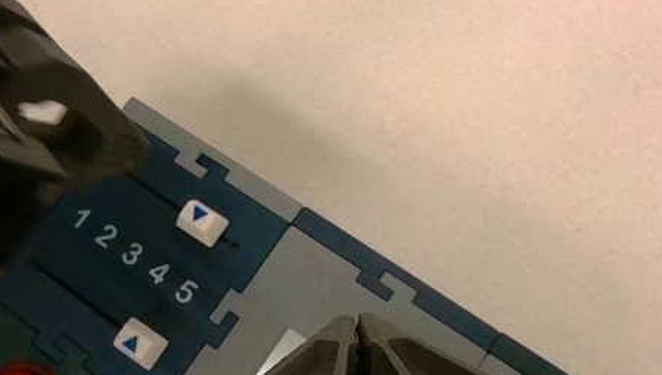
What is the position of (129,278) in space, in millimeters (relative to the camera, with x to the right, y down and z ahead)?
(-87, 39, 265)

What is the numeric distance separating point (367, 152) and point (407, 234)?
2.15 inches

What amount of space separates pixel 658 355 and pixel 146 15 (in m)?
0.366

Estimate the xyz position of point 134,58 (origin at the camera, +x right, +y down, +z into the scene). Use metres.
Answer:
(-0.125, -0.081, 0.401)

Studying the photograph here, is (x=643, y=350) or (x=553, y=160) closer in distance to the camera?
(x=643, y=350)

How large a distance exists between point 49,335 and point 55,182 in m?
0.155

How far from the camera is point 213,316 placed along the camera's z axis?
0.260m

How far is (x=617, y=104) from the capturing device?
0.383 metres

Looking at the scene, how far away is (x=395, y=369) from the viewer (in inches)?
4.03

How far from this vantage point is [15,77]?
16.3 cm

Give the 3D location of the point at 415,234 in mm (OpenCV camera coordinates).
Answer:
(48, 27, 358)

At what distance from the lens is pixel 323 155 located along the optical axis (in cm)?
37.5

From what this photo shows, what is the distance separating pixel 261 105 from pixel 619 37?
0.226m

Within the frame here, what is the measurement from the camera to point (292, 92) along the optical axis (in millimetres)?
391

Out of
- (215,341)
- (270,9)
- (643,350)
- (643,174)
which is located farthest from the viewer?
(270,9)

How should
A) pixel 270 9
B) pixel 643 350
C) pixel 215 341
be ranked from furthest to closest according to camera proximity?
pixel 270 9 → pixel 643 350 → pixel 215 341

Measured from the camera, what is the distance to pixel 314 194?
36.7cm

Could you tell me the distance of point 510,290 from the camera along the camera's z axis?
34.5 centimetres

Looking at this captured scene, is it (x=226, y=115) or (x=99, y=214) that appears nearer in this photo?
(x=99, y=214)

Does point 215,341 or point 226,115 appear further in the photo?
point 226,115

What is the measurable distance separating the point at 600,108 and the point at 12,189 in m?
0.346

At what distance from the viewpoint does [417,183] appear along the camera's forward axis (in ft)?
1.208

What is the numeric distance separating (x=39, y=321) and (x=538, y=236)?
262mm
